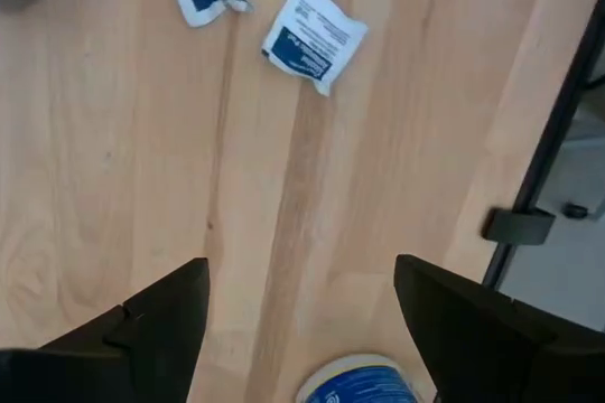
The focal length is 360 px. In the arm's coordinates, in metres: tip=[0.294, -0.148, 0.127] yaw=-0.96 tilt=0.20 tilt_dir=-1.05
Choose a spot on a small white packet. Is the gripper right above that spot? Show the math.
Small white packet: at (314, 38)
Going straight down, the gripper lands at: (242, 164)
Offset right in the image ≈ 0.043 m
Offset up in the image ≈ 0.072 m
Image right, in the arm's axes = (cos(yaw), sin(yaw)) = (cos(-0.96), sin(-0.96)) = (0.574, -0.819)
Image up, in the arm's axes = (-sin(yaw), cos(yaw)) = (0.819, 0.574)
Move = offset right × image right + offset up × image up = 0.043 × (0.574, -0.819) + 0.072 × (0.819, 0.574) = (0.084, 0.006) m
Target = tip + move = (0.294, -0.148) + (0.084, 0.006) = (0.378, -0.142) m
Length of the move = √(0.084² + 0.006²) = 0.084 m
Lined up (within 0.02 m)? 0.084 ≥ 0.02, so no
